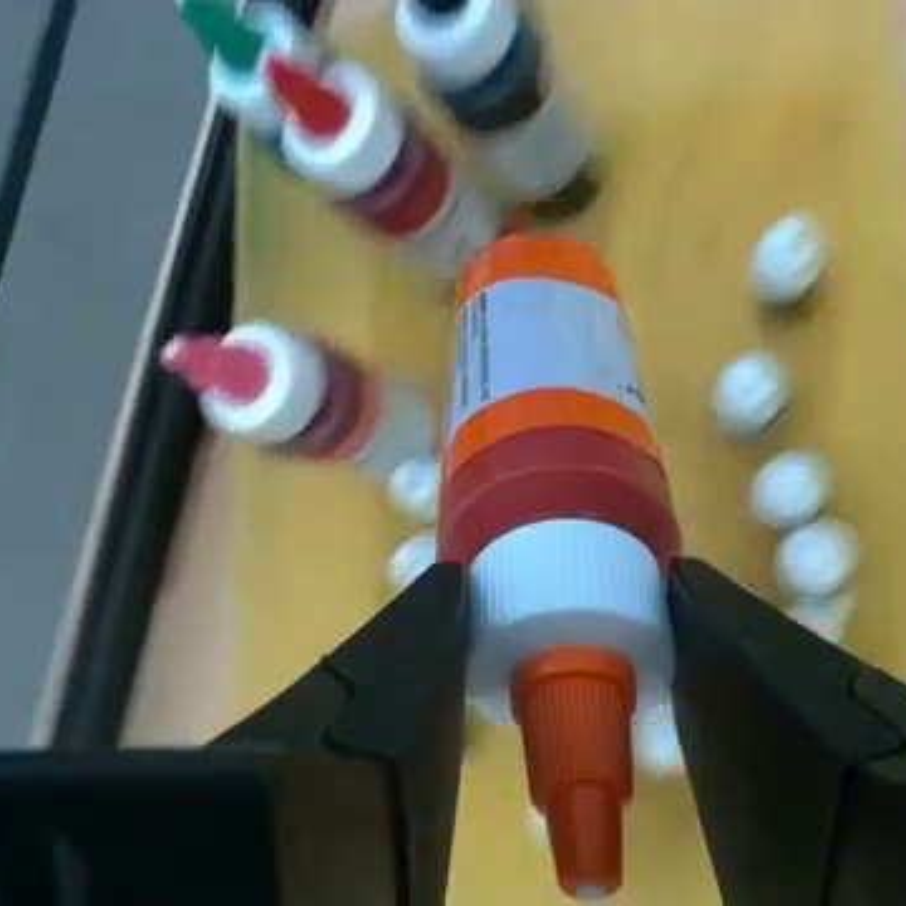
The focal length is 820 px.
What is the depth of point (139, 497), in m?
0.31
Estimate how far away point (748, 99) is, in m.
0.27
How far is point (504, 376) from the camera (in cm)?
12.2
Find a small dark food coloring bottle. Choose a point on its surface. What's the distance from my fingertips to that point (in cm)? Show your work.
Where the fingertips would meet: at (576, 603), depth ≈ 11.0 cm
Small dark food coloring bottle: at (471, 39), depth ≈ 19.7 cm
Forward = object depth − fingertip depth = 19.7 − 11.0 = 8.7 cm
Right of the fingertips ≈ -1.7 cm
Down from the fingertips ≈ -12.2 cm
Distance = √(forward² + right² + down²) = √(8.7² + (-1.7)² + (-12.2)²) = 15.1 cm
